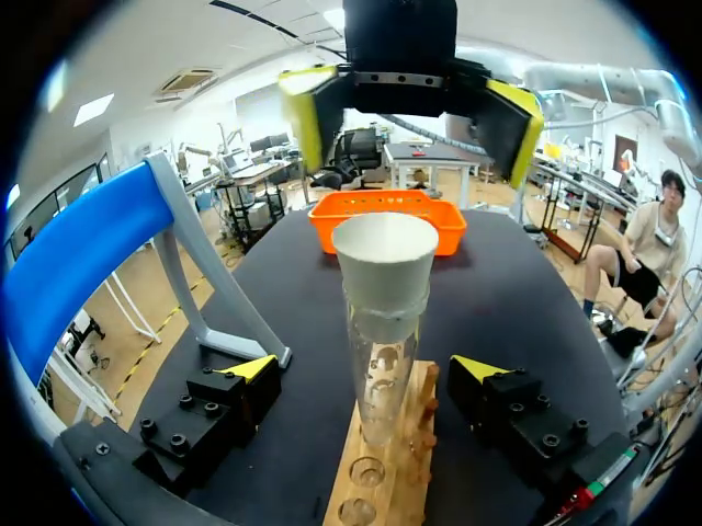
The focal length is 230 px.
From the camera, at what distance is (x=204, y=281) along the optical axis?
1.802 meters

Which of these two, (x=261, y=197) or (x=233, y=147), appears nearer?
(x=261, y=197)

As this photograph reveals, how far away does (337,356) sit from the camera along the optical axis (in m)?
0.274

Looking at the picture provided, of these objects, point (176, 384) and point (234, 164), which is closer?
point (176, 384)

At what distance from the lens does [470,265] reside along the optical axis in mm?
402

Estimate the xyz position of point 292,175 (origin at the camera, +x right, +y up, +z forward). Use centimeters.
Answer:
(-150.2, 210.4, 451.0)

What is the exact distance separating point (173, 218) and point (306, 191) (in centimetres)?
253.4

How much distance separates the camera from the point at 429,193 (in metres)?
2.170

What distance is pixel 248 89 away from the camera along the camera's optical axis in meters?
3.705

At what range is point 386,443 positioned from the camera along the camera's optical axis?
0.165 metres

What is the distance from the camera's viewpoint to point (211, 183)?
2.390 metres

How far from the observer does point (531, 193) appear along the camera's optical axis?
10.717 ft

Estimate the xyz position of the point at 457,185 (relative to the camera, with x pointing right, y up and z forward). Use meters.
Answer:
(1.544, 1.436, 3.366)

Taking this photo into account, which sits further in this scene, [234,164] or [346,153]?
[346,153]

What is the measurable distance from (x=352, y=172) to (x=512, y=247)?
2167mm

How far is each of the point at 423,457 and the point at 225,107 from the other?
22.268ft

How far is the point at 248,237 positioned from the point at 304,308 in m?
2.181
